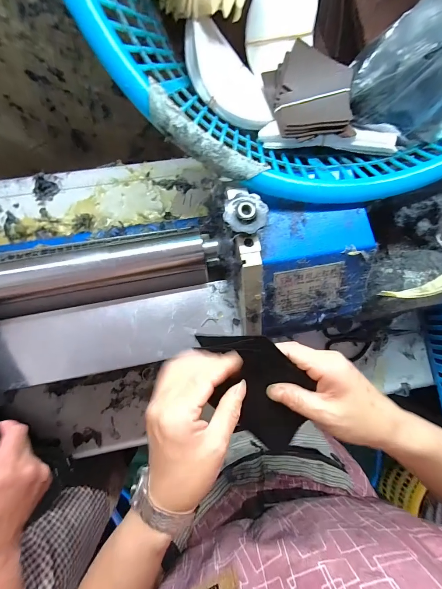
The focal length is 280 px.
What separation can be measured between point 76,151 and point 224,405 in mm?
804

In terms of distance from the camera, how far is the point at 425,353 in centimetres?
52.7

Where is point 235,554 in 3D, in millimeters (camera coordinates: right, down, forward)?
(11, 203, 216)

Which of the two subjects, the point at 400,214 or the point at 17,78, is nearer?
the point at 400,214

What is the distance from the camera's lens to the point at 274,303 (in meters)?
0.321

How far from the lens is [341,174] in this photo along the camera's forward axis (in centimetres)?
31.9

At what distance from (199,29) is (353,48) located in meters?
0.180

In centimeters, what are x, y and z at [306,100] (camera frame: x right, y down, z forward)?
(9.9, -22.3, 31.9)

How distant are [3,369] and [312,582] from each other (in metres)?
0.358

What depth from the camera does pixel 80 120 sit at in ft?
2.162

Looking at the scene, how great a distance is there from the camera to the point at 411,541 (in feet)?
0.652

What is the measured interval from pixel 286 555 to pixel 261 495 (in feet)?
0.439

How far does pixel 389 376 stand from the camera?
518 mm

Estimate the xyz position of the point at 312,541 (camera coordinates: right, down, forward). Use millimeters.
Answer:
(68, 184, 206)

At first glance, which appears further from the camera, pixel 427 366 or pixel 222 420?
pixel 427 366

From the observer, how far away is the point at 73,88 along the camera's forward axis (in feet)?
1.920

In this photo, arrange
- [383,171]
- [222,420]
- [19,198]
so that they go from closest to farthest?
[222,420], [383,171], [19,198]

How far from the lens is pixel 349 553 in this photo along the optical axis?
0.193 meters

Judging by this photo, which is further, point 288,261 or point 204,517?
point 204,517

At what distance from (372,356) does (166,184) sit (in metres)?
0.513

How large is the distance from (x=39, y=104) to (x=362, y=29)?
2.101 feet

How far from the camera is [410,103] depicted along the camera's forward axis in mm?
297

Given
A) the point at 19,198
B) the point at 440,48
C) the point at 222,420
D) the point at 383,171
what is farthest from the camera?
the point at 19,198
